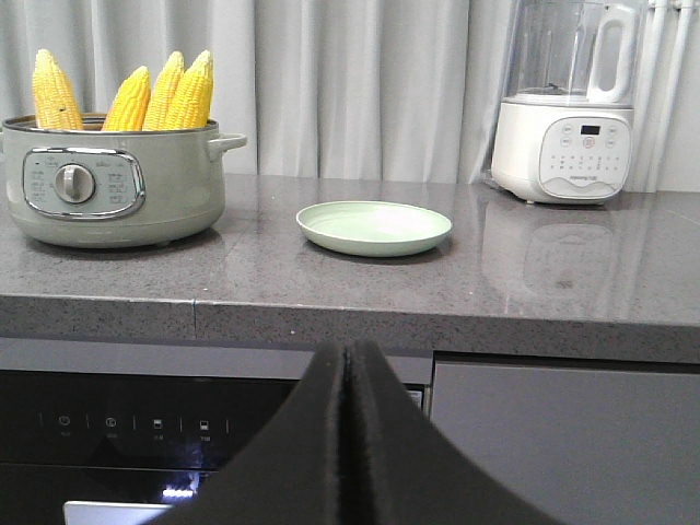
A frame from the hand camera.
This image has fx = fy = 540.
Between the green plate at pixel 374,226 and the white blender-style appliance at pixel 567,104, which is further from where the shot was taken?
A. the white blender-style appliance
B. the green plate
A
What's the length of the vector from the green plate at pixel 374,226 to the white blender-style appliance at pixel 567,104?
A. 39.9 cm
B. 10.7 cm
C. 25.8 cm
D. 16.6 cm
A
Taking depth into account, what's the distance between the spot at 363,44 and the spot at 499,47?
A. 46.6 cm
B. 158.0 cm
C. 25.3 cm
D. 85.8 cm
C
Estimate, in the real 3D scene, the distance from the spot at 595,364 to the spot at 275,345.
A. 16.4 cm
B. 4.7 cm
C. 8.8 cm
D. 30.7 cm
D
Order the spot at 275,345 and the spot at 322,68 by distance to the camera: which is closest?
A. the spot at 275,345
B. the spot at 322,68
A
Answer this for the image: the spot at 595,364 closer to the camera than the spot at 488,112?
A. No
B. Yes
B
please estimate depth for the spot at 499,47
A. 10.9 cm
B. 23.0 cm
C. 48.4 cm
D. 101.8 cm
D
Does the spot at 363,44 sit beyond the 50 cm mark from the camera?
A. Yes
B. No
A
